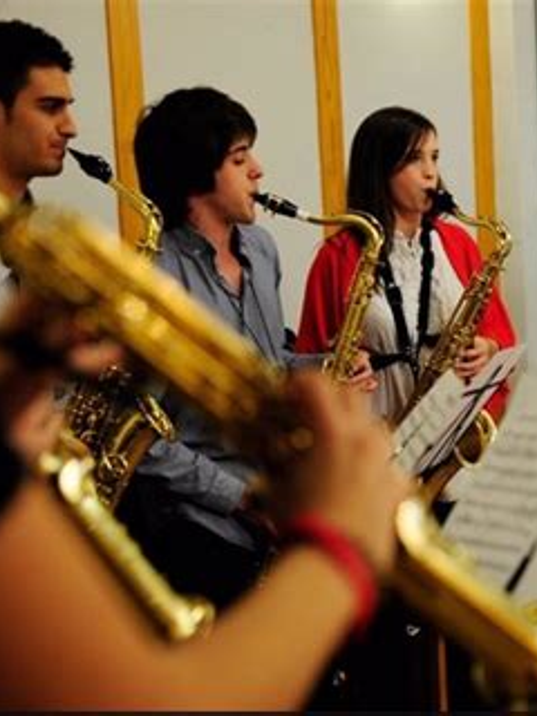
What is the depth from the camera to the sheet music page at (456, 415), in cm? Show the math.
Edge pixels: (517, 345), (415, 476)
Physical size parallel to the image plane ≈ 32.1 cm
Apparent size = √((517 − 415)² + (476 − 345)²) = 166 px
Focal length ≈ 1470 px
Depth = focal length × physical size / apparent size = 1470 × 32.1 / 166 = 284.3 cm
